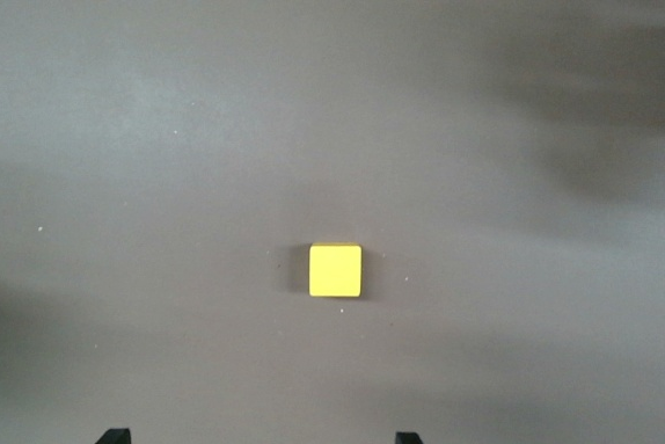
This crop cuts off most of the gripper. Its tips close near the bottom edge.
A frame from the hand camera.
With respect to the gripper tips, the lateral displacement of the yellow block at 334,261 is 0.05m to the right.
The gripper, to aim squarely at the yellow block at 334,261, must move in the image up.
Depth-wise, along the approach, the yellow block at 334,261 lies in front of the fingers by 0.28m.
